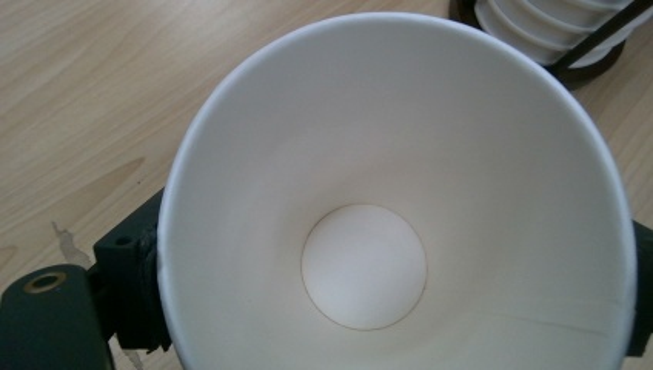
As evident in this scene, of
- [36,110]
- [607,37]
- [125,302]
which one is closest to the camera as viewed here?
[125,302]

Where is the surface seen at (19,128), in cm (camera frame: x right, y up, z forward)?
(-16.6, 3.0, 17.9)

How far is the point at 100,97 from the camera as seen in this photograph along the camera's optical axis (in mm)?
187

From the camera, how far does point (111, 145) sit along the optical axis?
0.587ft

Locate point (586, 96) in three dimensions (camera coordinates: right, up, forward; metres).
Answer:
(0.159, 0.055, 0.203)

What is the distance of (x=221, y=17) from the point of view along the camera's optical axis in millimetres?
207

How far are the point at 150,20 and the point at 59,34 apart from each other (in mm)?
52

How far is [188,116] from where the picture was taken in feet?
0.609

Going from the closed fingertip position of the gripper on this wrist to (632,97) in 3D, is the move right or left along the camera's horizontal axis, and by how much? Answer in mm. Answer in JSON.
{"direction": "right", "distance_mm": 179}

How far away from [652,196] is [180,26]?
291 millimetres

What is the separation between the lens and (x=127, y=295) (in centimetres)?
6.2

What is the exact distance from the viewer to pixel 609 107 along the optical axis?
0.202m

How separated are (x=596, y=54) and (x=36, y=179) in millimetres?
307

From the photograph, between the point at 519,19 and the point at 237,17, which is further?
the point at 237,17

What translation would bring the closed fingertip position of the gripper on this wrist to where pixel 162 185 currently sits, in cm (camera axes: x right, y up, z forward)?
(-9.5, 0.2, 6.2)

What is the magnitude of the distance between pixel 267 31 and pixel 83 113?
0.114 metres

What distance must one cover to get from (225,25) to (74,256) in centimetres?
15.3

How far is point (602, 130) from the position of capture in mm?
197

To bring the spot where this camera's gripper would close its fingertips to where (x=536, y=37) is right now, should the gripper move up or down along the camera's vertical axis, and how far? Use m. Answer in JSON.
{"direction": "up", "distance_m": 0.080}

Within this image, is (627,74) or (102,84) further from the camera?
(627,74)

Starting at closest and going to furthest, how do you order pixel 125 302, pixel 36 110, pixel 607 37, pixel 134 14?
pixel 125 302, pixel 607 37, pixel 36 110, pixel 134 14

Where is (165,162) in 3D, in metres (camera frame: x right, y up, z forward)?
(-0.086, 0.012, 0.178)

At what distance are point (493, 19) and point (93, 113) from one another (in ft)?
0.754

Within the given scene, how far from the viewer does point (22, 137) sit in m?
0.178

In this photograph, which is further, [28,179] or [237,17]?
[237,17]

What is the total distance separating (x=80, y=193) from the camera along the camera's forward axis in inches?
6.71

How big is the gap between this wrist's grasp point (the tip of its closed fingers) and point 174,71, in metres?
0.145
